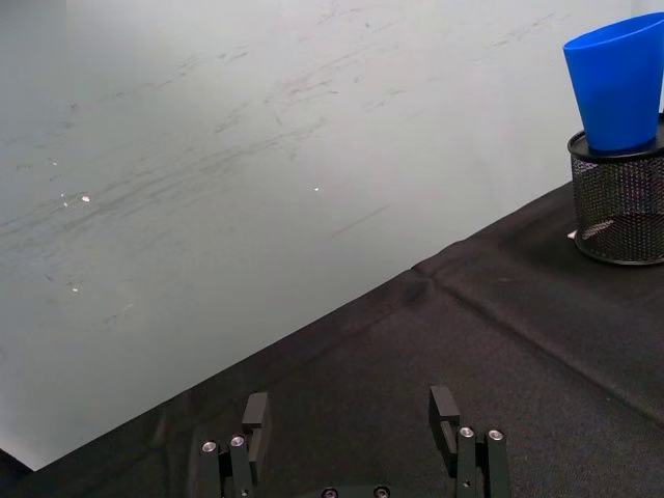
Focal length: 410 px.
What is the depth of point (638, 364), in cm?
25.3
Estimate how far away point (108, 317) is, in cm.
64.0
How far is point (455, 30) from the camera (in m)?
0.70
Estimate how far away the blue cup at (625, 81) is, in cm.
29.8
